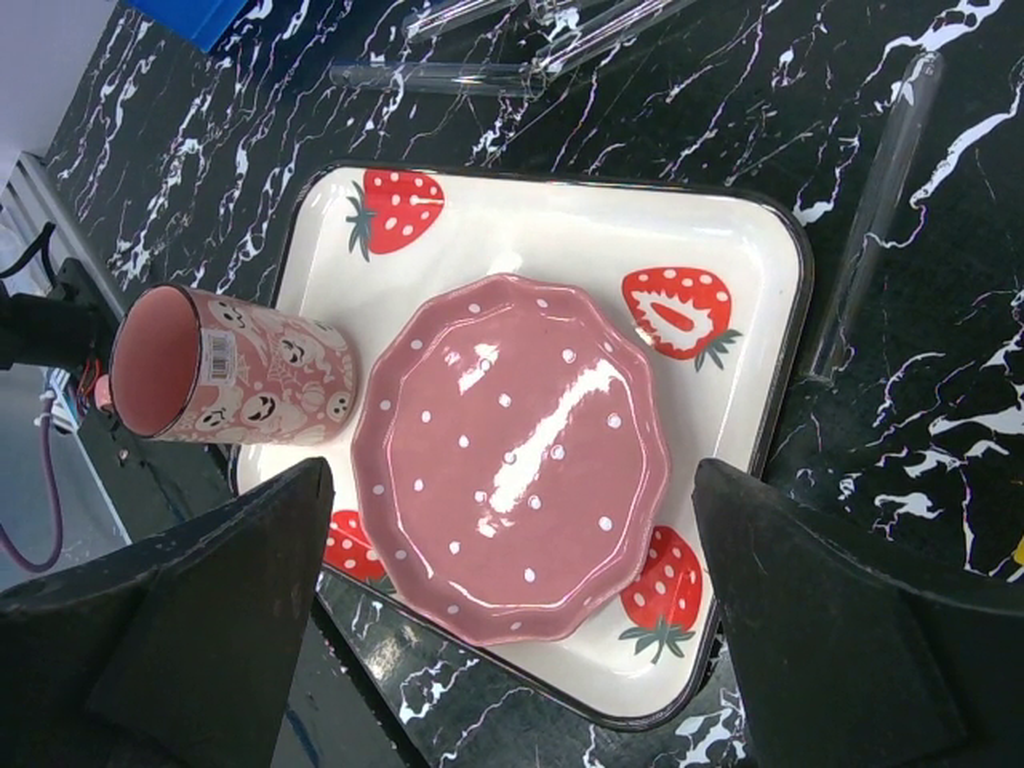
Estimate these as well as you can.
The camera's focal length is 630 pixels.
width (the pink cup) ... 8.0 centimetres
the strawberry tray depth ... 31.3 centimetres
